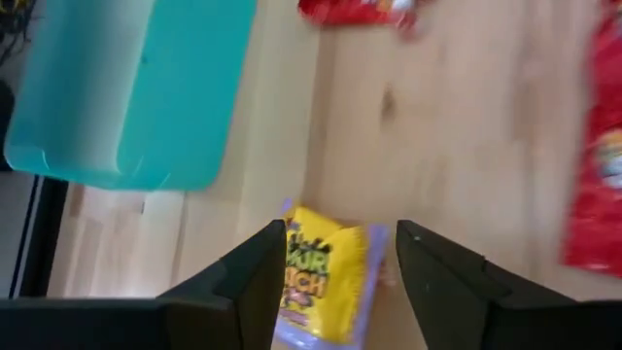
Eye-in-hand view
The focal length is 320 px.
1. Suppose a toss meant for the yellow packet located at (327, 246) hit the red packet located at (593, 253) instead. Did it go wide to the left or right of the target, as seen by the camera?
right
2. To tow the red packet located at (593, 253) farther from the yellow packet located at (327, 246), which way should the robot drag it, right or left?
right
